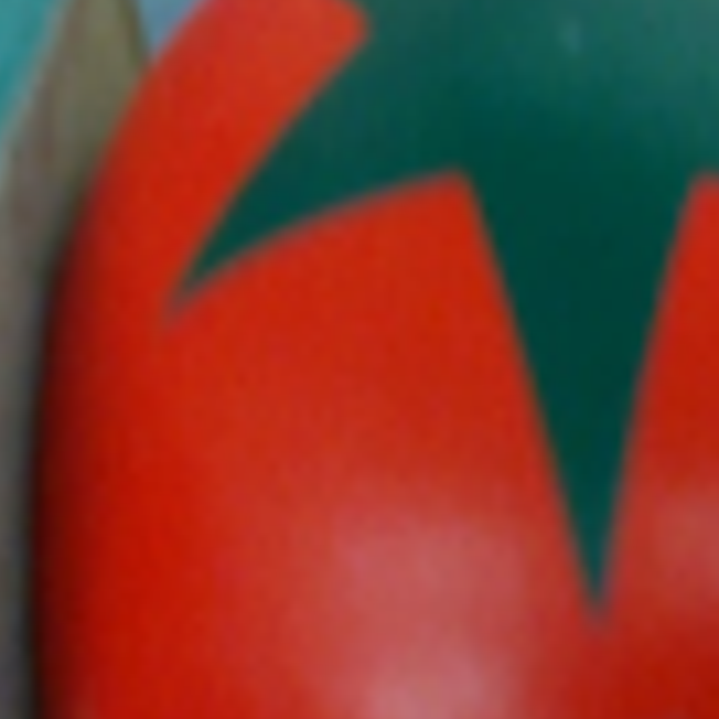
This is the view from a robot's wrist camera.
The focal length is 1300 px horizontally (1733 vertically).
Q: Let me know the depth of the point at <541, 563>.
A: 0.049 m.
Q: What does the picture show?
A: A blurry close-up of a glossy red, tomato-like object with pointed dark green leaf shapes at the top.
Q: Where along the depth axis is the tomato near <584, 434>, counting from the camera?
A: 0.050 m.
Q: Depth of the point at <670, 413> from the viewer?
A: 0.050 m.
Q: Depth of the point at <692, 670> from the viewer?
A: 0.048 m.
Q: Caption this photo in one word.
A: Tomato
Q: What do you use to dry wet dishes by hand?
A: A dish towel
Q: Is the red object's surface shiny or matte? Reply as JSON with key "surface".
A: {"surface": "shiny"}
